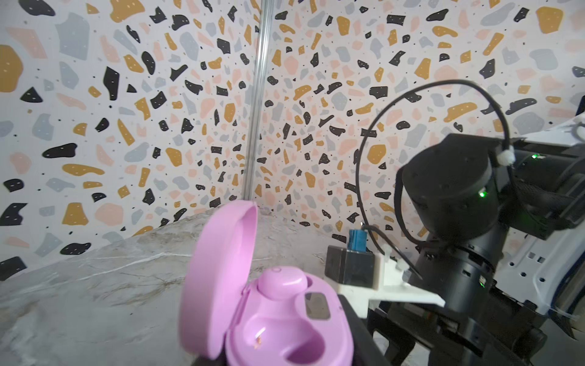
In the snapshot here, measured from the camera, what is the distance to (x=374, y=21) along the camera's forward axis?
629 millimetres

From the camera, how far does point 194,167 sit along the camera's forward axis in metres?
0.676

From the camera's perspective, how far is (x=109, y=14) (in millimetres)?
398

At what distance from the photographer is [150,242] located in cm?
52.3

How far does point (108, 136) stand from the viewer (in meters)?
0.451

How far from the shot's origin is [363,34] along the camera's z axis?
649 mm

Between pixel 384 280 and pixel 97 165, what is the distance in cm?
58.7

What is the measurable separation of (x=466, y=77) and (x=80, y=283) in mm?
1004

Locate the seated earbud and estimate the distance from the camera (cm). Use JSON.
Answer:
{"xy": [282, 284], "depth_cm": 8.2}

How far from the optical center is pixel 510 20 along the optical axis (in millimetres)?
509

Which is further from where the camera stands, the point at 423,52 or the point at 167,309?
the point at 423,52

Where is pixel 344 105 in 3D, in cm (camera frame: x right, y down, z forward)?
(19.4, -28.5, 70.9)

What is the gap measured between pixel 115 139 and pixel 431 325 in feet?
2.053

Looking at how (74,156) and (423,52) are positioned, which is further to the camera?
(423,52)

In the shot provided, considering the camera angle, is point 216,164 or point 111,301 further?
point 216,164

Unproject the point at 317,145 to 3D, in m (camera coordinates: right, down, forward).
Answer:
(0.108, -0.171, 0.778)

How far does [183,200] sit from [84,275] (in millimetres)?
308

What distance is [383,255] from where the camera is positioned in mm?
166
